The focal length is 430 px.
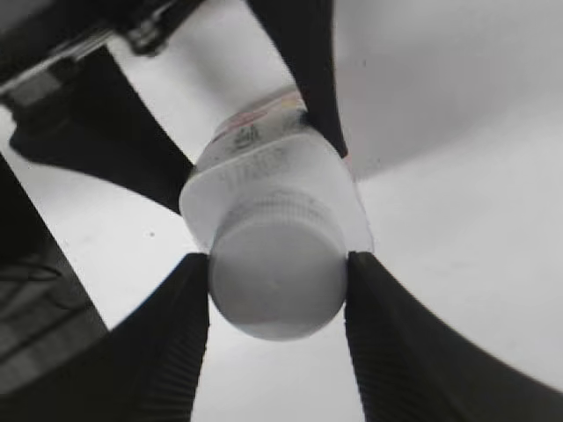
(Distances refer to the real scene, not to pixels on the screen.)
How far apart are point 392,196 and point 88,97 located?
0.549ft

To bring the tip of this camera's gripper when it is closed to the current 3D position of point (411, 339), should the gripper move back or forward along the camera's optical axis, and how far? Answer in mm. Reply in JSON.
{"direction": "back", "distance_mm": 44}

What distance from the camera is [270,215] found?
0.356ft

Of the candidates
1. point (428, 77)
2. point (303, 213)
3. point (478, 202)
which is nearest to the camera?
point (303, 213)

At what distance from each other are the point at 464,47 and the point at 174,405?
0.203 m

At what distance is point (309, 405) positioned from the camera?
0.964ft

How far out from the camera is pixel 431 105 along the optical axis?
0.730 feet

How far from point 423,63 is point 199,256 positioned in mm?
159

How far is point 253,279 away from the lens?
0.109 metres

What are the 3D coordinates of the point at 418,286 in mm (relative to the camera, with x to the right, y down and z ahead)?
(81, 55, 260)

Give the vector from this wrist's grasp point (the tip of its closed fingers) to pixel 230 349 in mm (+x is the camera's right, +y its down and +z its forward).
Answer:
(-33, 74, 157)

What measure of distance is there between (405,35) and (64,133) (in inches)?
6.49

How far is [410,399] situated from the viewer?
70 mm

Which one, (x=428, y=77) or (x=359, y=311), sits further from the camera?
(x=428, y=77)

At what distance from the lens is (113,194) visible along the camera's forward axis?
0.240 metres

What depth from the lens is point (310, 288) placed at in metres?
0.110

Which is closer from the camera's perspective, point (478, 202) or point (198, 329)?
point (198, 329)

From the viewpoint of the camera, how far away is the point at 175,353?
0.278ft

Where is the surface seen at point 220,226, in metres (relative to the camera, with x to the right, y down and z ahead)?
(-0.018, 0.009, 0.121)

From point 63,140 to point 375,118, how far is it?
156mm

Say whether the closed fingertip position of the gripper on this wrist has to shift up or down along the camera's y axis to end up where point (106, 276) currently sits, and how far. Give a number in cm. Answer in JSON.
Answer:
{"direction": "down", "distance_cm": 2.3}

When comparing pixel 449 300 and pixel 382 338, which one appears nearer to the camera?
pixel 382 338

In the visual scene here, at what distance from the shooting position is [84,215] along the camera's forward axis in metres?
0.245

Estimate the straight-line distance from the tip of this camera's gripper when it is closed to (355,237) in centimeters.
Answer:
3.0

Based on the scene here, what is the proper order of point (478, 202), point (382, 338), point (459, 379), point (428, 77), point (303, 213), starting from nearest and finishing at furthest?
point (459, 379), point (382, 338), point (303, 213), point (428, 77), point (478, 202)

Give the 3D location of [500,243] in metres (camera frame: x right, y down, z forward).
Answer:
(0.124, 0.028, 0.249)
